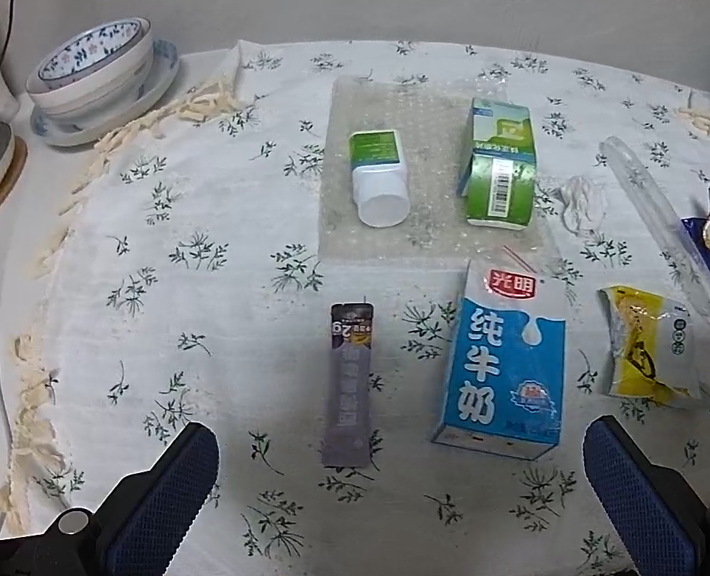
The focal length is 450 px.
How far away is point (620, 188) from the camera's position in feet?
1.194

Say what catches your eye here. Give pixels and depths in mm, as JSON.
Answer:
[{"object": "blue milk carton", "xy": [504, 369], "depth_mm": 232}, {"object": "yellow wrapper", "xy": [647, 351], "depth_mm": 270}, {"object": "floral tablecloth", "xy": [198, 292], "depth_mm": 309}, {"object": "green carton", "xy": [501, 161], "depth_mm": 305}, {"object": "purple sachet", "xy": [350, 384], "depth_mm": 270}, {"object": "white bottle", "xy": [378, 178], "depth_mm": 306}]

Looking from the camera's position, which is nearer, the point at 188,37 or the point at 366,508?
the point at 366,508

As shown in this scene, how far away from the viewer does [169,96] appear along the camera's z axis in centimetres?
45.1

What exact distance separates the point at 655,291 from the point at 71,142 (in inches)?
22.32

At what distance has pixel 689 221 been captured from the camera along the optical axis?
32.2 cm

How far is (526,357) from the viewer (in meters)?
0.237

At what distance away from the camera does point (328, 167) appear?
1.217 feet

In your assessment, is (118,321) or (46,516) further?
(118,321)

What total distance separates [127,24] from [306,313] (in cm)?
41.8

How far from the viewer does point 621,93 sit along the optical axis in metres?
0.456

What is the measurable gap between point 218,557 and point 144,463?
0.243ft

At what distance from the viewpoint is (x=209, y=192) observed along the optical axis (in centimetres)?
36.3

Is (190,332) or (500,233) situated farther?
(500,233)

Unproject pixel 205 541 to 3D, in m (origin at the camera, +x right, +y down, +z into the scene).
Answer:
(-0.088, 0.143, 0.220)

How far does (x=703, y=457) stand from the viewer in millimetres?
229

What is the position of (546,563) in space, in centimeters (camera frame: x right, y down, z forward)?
(10.7, 15.8, 20.8)

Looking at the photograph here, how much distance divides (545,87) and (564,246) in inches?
9.46
